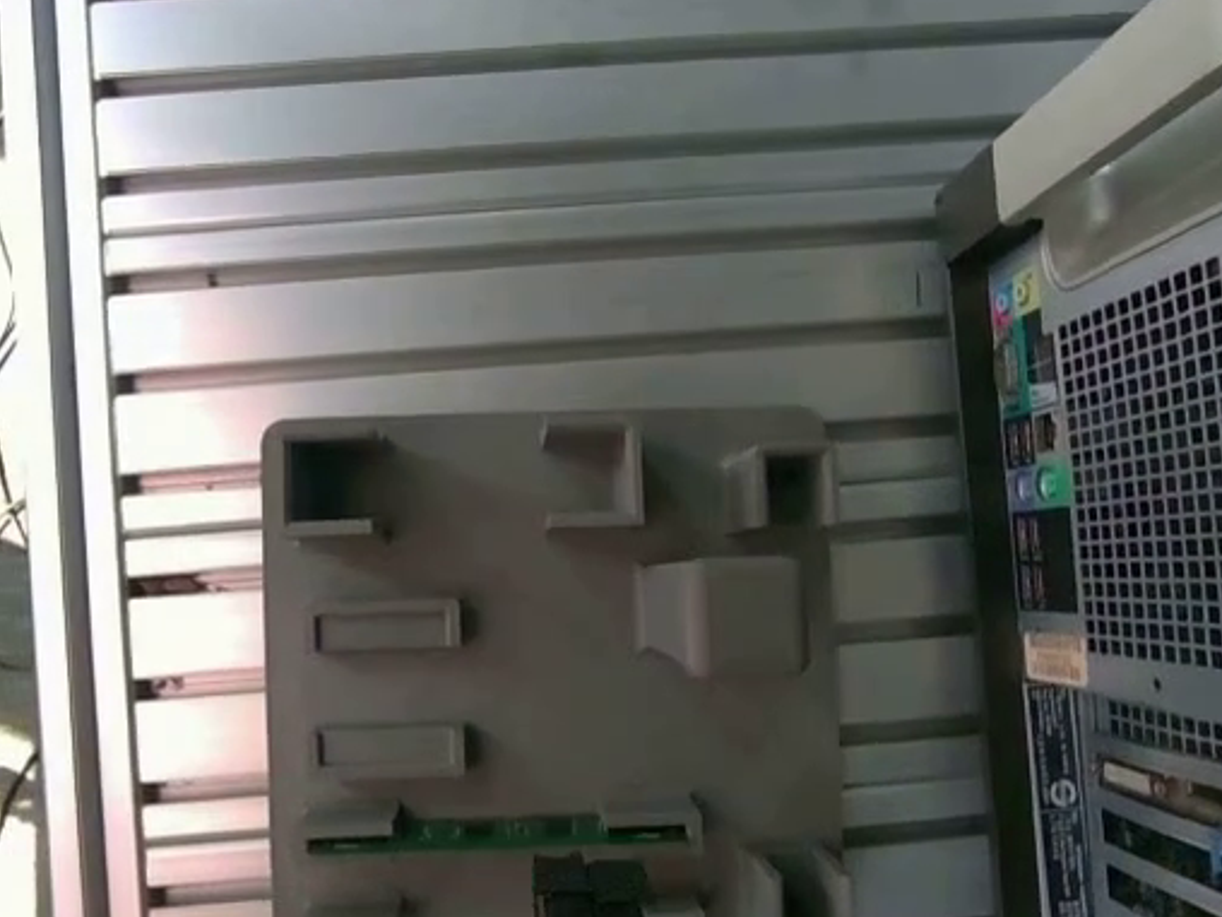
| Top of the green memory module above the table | 32mm |
